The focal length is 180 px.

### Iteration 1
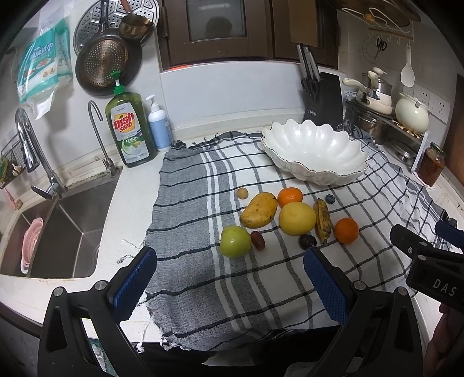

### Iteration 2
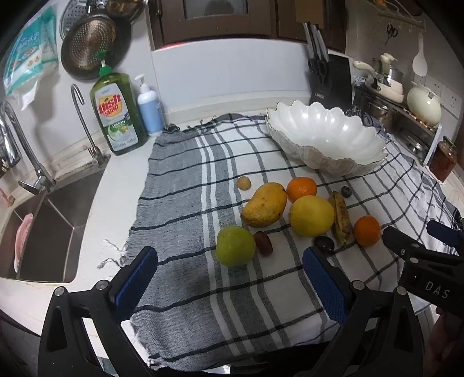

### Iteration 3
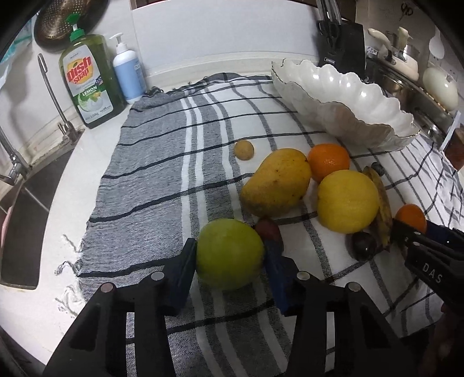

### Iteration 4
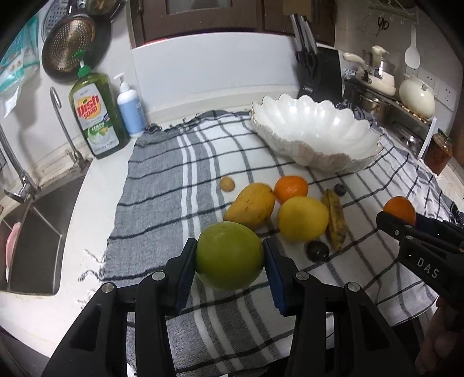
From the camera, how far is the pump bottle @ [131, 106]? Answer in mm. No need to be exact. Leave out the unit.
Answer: 356
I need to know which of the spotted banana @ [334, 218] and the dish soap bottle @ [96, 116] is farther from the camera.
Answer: dish soap bottle
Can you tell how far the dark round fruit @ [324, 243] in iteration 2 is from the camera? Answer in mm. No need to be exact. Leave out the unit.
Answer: 195
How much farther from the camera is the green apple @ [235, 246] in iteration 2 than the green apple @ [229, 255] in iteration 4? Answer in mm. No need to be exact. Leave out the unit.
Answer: 88
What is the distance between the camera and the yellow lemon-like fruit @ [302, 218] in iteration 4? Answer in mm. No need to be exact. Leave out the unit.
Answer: 176
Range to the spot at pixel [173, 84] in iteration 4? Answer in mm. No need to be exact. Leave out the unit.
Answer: 417
